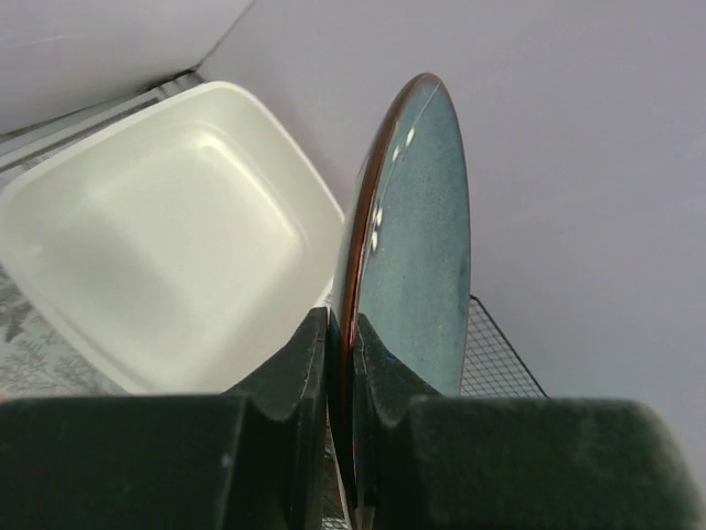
the surface at (234, 19) camera range (cm) = 51.3
range to the surface at (147, 321) (cm) = 44.4
viewer distance to the surface at (578, 216) (cm) = 48.8
the surface at (180, 149) camera distance (cm) = 52.8
camera-to-surface at (177, 236) distance (cm) = 49.4
